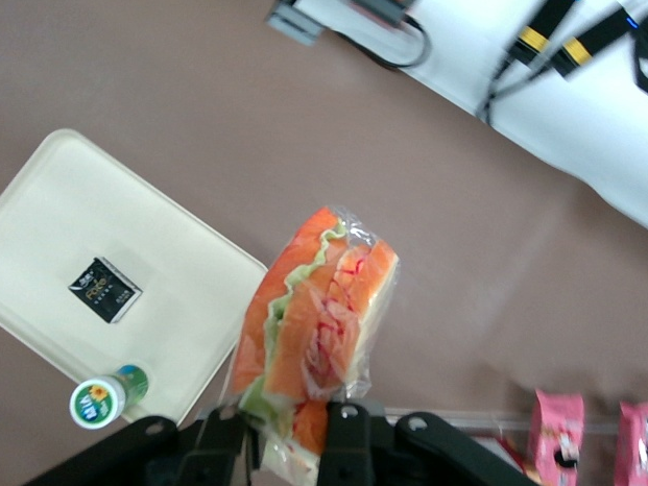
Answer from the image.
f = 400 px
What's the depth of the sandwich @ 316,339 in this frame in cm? about 12.6 centimeters
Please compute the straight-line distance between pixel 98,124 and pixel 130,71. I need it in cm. about 8.9 centimeters
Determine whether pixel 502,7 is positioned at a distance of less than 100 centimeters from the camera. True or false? true
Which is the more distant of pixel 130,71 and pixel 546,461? pixel 130,71
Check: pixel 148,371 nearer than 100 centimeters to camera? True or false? true
